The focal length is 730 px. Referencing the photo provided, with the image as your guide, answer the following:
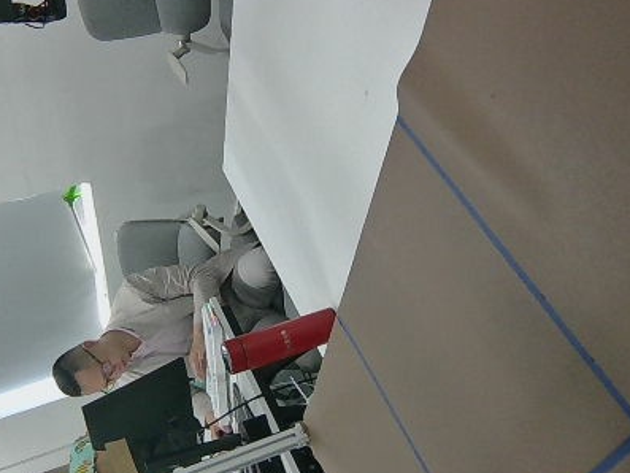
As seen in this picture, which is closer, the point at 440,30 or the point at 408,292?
the point at 440,30

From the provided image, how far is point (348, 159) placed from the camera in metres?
1.188

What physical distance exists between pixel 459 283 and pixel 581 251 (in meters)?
0.192

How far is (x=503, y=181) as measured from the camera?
688mm

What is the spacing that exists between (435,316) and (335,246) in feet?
1.557

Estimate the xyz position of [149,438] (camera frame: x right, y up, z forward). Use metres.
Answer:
(-0.488, -0.599, 2.140)

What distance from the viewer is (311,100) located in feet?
4.106

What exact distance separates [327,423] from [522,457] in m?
0.557

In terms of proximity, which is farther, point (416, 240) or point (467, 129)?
point (416, 240)

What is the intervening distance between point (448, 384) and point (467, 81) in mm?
368

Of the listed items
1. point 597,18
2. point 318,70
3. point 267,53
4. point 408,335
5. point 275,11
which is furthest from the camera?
point 267,53

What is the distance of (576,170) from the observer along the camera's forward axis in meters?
0.604

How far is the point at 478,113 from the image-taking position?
2.280 ft

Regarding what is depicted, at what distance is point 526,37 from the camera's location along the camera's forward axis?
614 mm

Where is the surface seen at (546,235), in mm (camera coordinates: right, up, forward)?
(201, 1, 655)

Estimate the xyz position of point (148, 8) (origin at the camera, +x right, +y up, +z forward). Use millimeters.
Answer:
(-542, 741, 2360)

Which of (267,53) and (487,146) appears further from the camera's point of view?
(267,53)

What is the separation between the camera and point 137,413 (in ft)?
6.857

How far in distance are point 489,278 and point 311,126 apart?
60.6 cm

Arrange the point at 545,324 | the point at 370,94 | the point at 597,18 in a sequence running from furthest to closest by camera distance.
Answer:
1. the point at 370,94
2. the point at 545,324
3. the point at 597,18

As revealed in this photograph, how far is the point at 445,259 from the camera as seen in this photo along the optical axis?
81.3cm

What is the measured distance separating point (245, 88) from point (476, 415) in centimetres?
91.3

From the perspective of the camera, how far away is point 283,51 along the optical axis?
1305 millimetres
